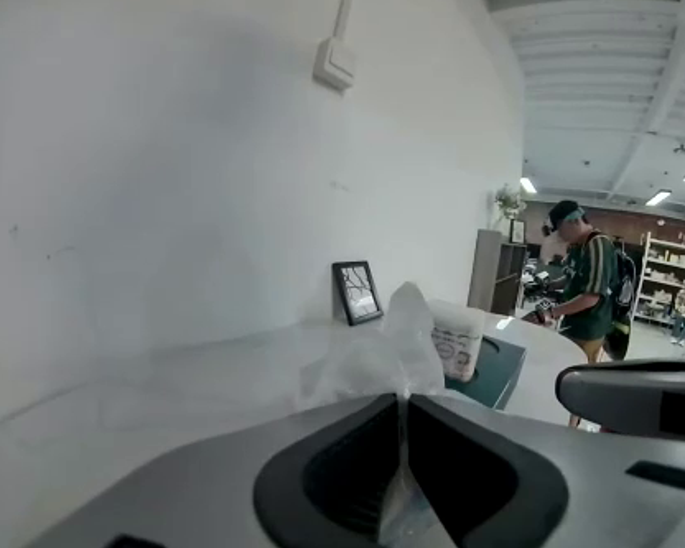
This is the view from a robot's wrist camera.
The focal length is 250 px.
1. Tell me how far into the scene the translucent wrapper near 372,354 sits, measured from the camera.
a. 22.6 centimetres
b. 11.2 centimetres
b. 11.2 centimetres
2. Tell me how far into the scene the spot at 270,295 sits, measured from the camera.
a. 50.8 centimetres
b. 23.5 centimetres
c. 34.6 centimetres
a. 50.8 centimetres
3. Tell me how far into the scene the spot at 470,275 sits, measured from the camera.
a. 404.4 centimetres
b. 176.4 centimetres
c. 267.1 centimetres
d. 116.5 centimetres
d. 116.5 centimetres
